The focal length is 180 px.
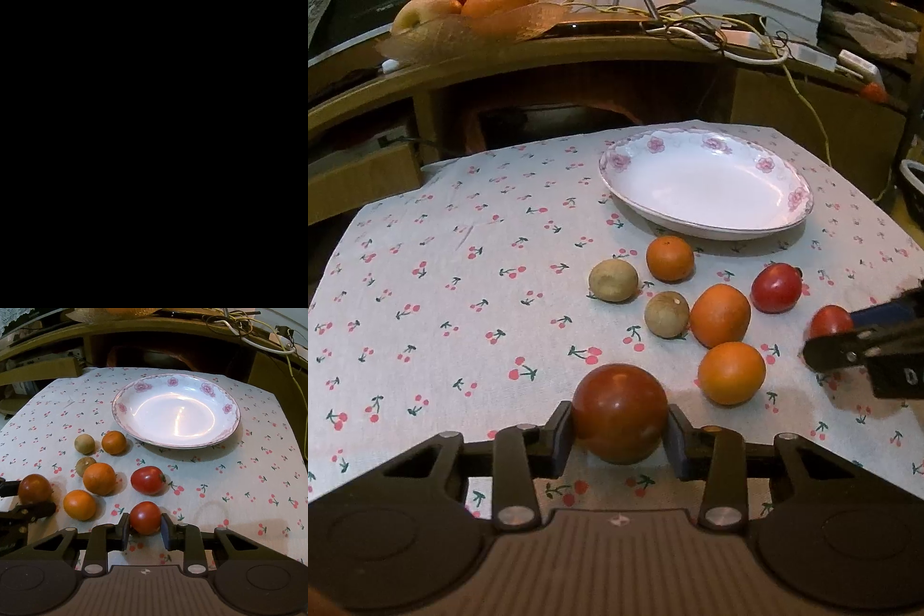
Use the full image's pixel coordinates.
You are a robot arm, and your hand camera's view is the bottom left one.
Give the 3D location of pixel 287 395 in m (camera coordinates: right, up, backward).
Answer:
(0.325, 0.169, -0.314)

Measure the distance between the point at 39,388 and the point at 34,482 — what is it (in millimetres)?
655

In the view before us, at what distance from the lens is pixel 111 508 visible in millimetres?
177

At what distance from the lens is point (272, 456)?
0.215 meters

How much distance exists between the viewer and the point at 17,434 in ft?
0.846

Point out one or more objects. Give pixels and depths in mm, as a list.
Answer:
- smaller red tomato (145,517): 127 mm
- plate (119,417): 227 mm
- desk (251,497): 178 mm

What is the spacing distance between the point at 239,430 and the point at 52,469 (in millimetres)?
279

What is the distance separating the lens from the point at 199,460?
0.215 meters

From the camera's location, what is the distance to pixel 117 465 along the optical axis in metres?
0.213

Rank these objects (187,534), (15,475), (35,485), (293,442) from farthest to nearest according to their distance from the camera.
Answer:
(293,442), (15,475), (35,485), (187,534)

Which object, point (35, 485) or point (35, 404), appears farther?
point (35, 404)

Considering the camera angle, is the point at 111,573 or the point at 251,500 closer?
the point at 111,573

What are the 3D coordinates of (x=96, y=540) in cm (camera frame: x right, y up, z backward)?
(-2.7, -3.7, -7.4)

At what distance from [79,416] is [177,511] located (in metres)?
0.226

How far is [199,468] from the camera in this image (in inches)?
8.11

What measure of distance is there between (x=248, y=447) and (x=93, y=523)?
0.738 feet

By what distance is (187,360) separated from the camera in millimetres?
378

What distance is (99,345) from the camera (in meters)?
0.380
